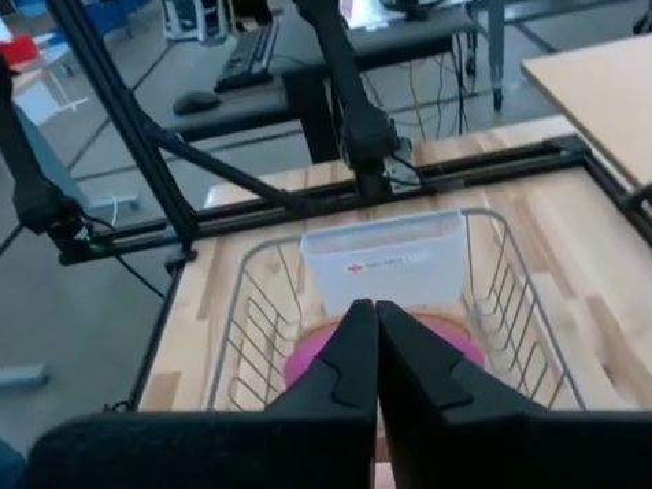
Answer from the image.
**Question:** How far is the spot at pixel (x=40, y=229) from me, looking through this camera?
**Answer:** 83.7 cm

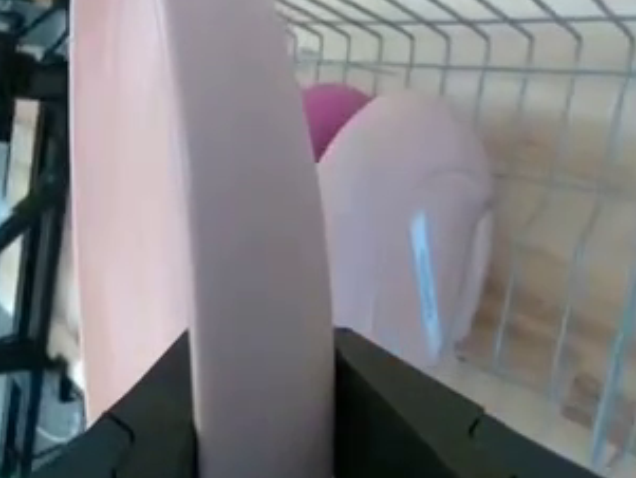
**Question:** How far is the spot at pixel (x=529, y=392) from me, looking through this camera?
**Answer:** 43.8 cm

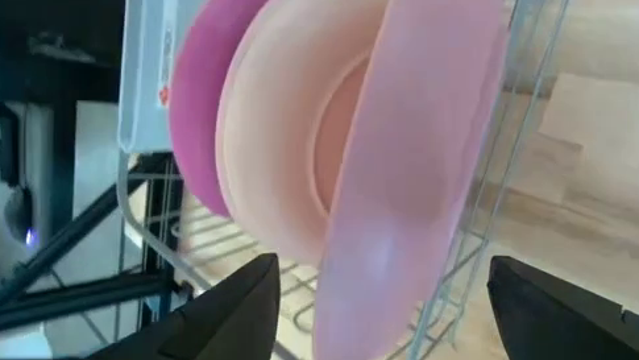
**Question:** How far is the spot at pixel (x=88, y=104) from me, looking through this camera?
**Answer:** 89.4 cm

